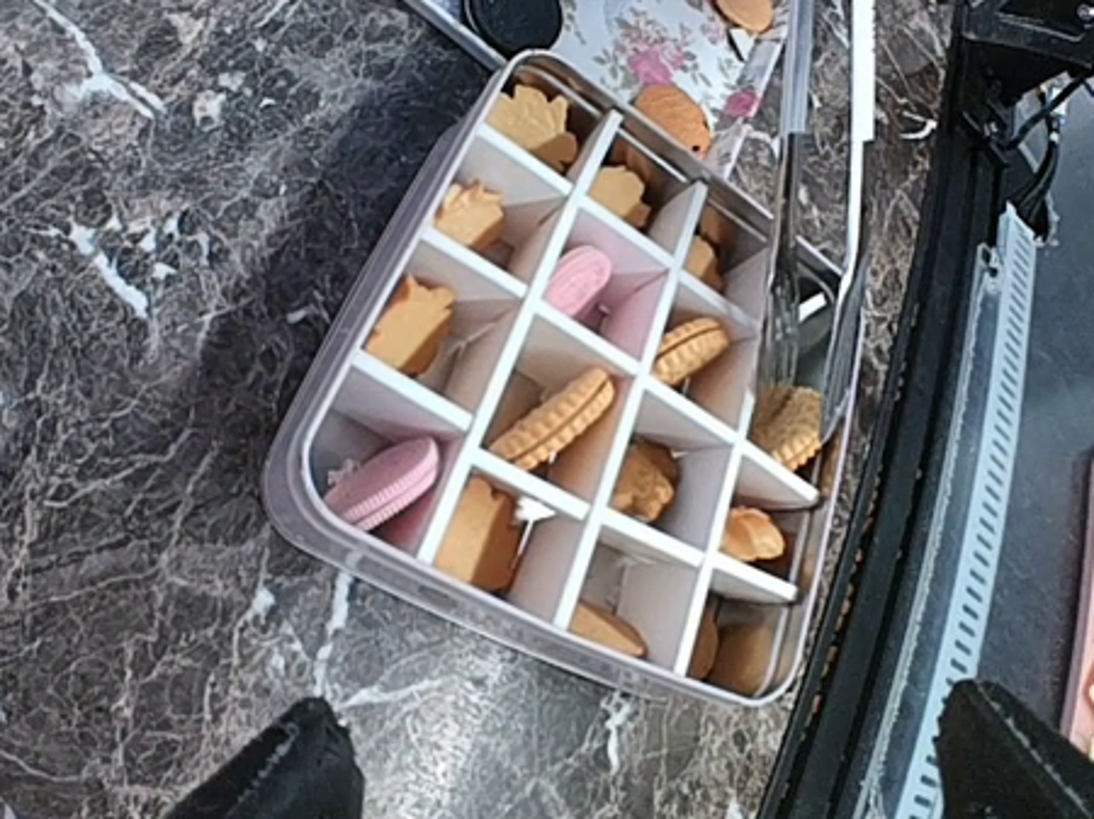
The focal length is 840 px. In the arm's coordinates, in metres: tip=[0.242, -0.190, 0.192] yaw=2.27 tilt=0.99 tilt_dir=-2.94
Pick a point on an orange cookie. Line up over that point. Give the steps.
Orange cookie: at (414, 326)
Where the gripper would land: (310, 671)
Offset right in the picture: about 0.016 m
Offset up in the picture: about 0.106 m
Picture right, in the arm's axes = (cos(yaw), sin(yaw)) = (cos(2.27), sin(2.27)) = (-0.644, 0.765)
Picture up, in the arm's axes = (-sin(yaw), cos(yaw)) = (-0.765, -0.644)
Move = offset right * picture right + offset up * picture up = 0.016 * (-0.644, 0.765) + 0.106 * (-0.765, -0.644) = (-0.091, -0.056) m
Target = tip + move = (0.242, -0.190) + (-0.091, -0.056) = (0.151, -0.246) m
Distance to move = sqrt((-0.091)^2 + (-0.056)^2) = 0.107 m
Lined up before the move (within 0.02 m)? 0.107 >= 0.02, so no
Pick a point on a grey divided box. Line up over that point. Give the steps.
Grey divided box: at (662, 574)
Where the gripper would land: (310, 671)
Offset right in the picture: about 0.112 m
Offset up in the picture: about 0.037 m
Picture right, in the arm's axes = (cos(yaw), sin(yaw)) = (cos(2.27), sin(2.27)) = (-0.644, 0.765)
Picture up, in the arm's axes = (-sin(yaw), cos(yaw)) = (-0.765, -0.644)
Move = offset right * picture right + offset up * picture up = 0.112 * (-0.644, 0.765) + 0.037 * (-0.765, -0.644) = (-0.100, 0.062) m
Target = tip + move = (0.242, -0.190) + (-0.100, 0.062) = (0.142, -0.128) m
Distance to move = sqrt((-0.100)^2 + 0.062^2) = 0.118 m
Lined up before the move (within 0.02 m)? 0.118 >= 0.02, so no
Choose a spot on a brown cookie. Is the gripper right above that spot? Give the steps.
Brown cookie: at (694, 343)
Where the gripper would land: (310, 671)
Offset right in the picture: about 0.114 m
Offset up in the picture: about 0.117 m
Picture right, in the arm's axes = (cos(yaw), sin(yaw)) = (cos(2.27), sin(2.27)) = (-0.644, 0.765)
Picture up, in the arm's axes = (-sin(yaw), cos(yaw)) = (-0.765, -0.644)
Move = offset right * picture right + offset up * picture up = 0.114 * (-0.644, 0.765) + 0.117 * (-0.765, -0.644) = (-0.163, 0.012) m
Target = tip + move = (0.242, -0.190) + (-0.163, 0.012) = (0.079, -0.178) m
Distance to move = sqrt((-0.163)^2 + 0.012^2) = 0.163 m
Lined up (within 0.02 m)? 0.163 >= 0.02, so no
